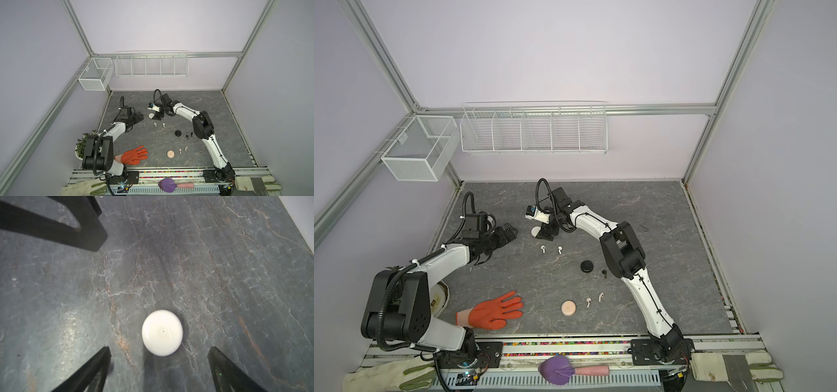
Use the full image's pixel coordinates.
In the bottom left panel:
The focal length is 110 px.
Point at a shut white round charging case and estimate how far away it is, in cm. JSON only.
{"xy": [162, 332], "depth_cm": 12.9}
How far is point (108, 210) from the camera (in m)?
0.20
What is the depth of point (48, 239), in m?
0.06
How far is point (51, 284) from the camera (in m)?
0.15
